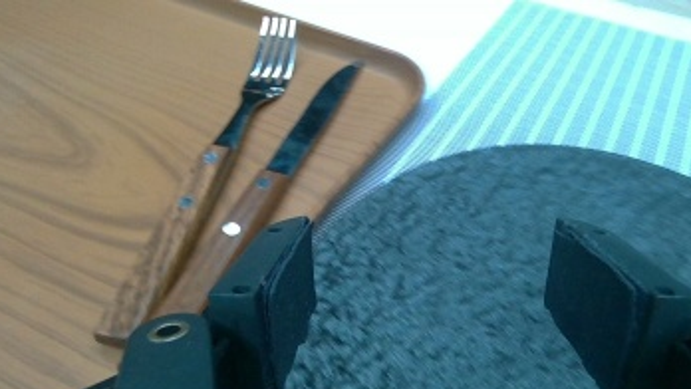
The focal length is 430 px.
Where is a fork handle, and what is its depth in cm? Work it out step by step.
Position in the image: (163, 253)
Opposite edges: (151, 237), (186, 257)
Apparent span = sqrt((186 - 151)**2 + (257 - 237)**2) = 40 px
Actual span ~ 1.5 cm
Depth = focal length * actual span / apparent span = 430 * 1.5 / 40 = 16.1 cm
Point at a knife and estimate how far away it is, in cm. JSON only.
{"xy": [185, 300], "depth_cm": 15.0}
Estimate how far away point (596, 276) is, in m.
0.08
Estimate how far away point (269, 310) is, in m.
0.07
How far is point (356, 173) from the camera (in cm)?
19.8
